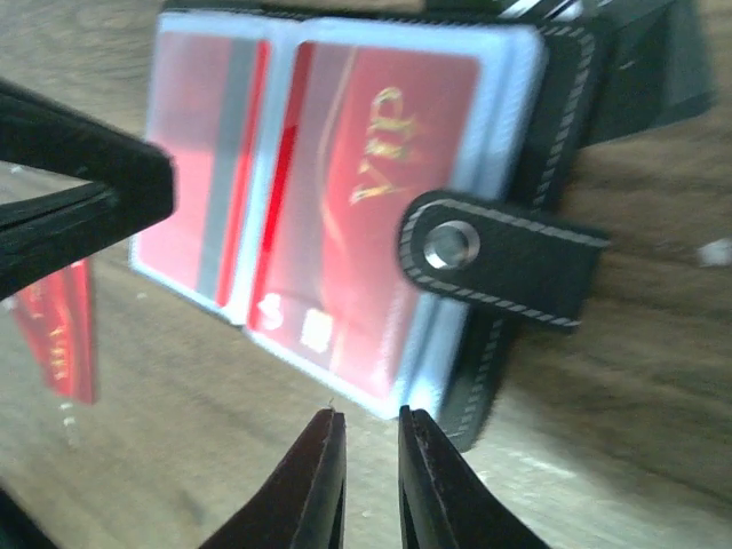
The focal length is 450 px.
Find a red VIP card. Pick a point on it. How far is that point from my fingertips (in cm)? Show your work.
Where the fingertips would meet: at (371, 435), depth ≈ 9.5 cm
Red VIP card: at (380, 125), depth ≈ 10.9 cm
Ahead = object depth − fingertip depth = 10.9 − 9.5 = 1.4 cm
Right of the fingertips ≈ 0.2 cm
Down from the fingertips ≈ -7.1 cm
Distance = √(ahead² + right² + down²) = √(1.4² + 0.2² + (-7.1)²) = 7.2 cm
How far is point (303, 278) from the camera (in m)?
0.126
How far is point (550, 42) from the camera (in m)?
0.095
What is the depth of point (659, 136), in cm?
9.0
